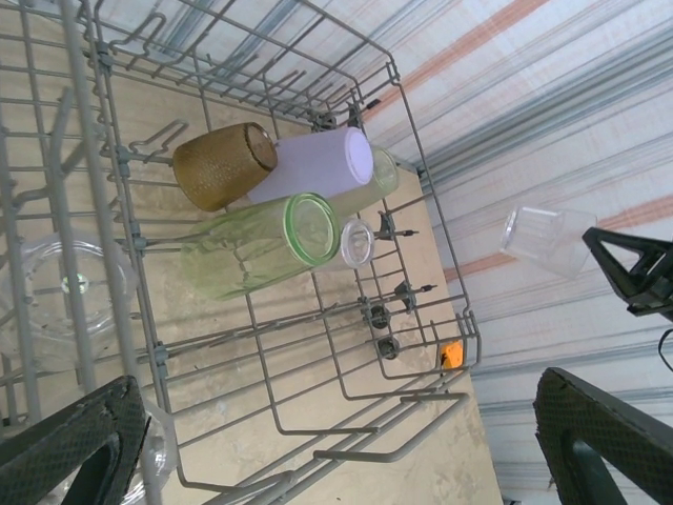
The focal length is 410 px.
Estimate the extra distance from the camera to pixel (249, 458) compared with pixel (27, 482). Report lengths in cm. Answer in a sentence.
Answer: The distance from the camera to pixel (249, 458) minus the distance to pixel (27, 482) comes out to 35.3 cm.
Estimate the extra distance from the camera to pixel (625, 136) compared with the amber cup near (221, 163). Report lengths in cm. Answer in a sentence.
Answer: The distance from the camera to pixel (625, 136) minus the distance to the amber cup near (221, 163) comes out to 37.1 cm.
Estimate the extra distance from the camera to pixel (451, 188) compared with pixel (436, 104). Report lengths in cm. Answer in a sentence.
Answer: The distance from the camera to pixel (451, 188) minus the distance to pixel (436, 104) comes out to 19.4 cm.
Estimate the extra distance from the camera to pixel (422, 247) compared with pixel (185, 73). Report lengths in cm. Answer in a sentence.
Answer: The distance from the camera to pixel (422, 247) minus the distance to pixel (185, 73) comes out to 32.3 cm.
Could you work out the distance between pixel (422, 247) and the amber cup near (221, 163) (cm)? Answer in a sentence.
Answer: As the crow flies, pixel (422, 247) to the amber cup near (221, 163) is 55.2 cm.
Length of the straight line joining pixel (185, 73) and pixel (436, 104) (cm)? Tell me briefly.
Answer: Straight-line distance, pixel (185, 73) to pixel (436, 104): 45.8 cm.
